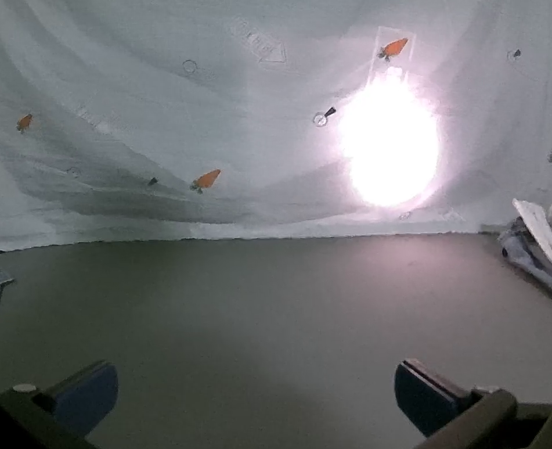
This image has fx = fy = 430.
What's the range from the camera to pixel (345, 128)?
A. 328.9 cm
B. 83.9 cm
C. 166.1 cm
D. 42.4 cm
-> B.
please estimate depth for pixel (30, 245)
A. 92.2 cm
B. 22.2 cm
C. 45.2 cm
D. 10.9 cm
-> A.
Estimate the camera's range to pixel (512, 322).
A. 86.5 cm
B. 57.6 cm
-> B.
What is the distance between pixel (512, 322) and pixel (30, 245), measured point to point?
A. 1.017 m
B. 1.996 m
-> A.
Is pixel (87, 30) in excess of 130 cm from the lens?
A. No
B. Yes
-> A.
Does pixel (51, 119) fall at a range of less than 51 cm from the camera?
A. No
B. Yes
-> A.
